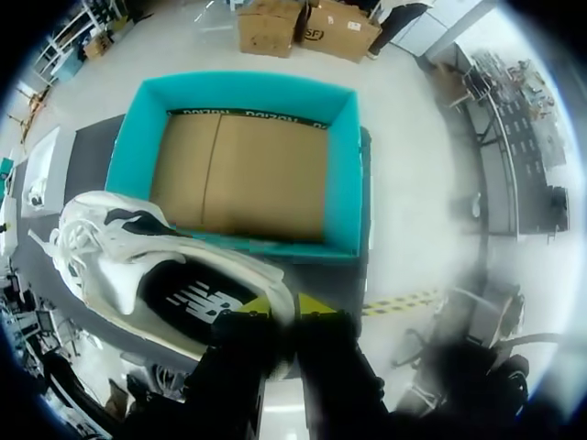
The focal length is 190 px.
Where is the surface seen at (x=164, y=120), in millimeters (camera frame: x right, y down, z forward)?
(-289, -237, 344)

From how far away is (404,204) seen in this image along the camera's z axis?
50.35 inches

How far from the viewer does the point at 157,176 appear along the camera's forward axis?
0.354 m

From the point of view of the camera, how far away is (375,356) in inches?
48.31

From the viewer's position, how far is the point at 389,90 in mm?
1313

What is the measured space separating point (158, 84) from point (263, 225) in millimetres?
365

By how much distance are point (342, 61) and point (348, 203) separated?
176.5cm

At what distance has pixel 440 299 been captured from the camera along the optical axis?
133.4 centimetres

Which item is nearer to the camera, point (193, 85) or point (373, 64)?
point (193, 85)

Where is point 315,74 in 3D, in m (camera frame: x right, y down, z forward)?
(0.230, -1.180, 1.223)

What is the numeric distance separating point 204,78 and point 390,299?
161.3cm

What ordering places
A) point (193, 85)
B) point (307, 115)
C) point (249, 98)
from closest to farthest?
point (193, 85)
point (249, 98)
point (307, 115)

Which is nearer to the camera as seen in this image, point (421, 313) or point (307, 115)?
point (307, 115)

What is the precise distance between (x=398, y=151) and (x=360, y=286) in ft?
4.348

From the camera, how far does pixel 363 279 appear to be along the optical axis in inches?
16.68

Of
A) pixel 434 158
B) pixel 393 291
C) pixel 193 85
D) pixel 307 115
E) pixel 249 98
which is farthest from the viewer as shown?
pixel 434 158

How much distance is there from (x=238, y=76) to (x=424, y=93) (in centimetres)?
229.2

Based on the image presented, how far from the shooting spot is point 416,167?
1.311 metres

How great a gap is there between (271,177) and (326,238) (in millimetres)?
168

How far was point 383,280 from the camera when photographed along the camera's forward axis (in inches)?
48.96

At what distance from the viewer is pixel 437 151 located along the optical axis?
1.362 metres

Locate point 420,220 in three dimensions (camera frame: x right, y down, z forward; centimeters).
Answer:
(107.6, -0.6, 130.0)

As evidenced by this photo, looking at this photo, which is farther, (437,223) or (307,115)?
(437,223)
